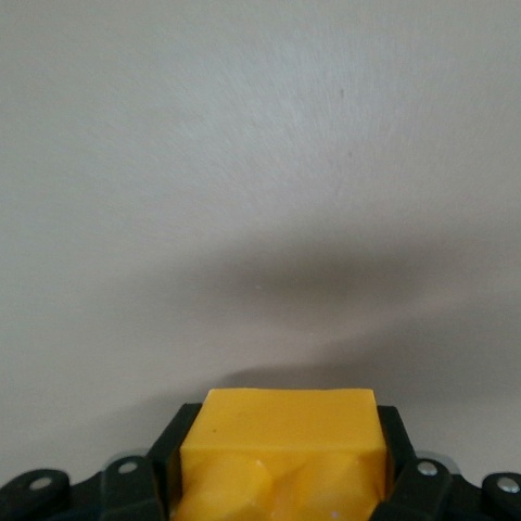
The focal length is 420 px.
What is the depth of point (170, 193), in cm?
18.1
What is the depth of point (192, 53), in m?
0.172
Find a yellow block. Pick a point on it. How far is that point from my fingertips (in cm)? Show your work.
Where the fingertips would meet: pixel (289, 424), depth ~ 16.4 cm
Yellow block: pixel (267, 455), depth ~ 11.9 cm
Ahead = object depth - fingertip depth = 11.9 - 16.4 = -4.5 cm
Right of the fingertips ~ -0.3 cm
Down from the fingertips ~ -0.8 cm
Total distance = sqrt(ahead**2 + right**2 + down**2) = sqrt((-4.5)**2 + (-0.3)**2 + (-0.8)**2) = 4.6 cm
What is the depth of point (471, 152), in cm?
18.2
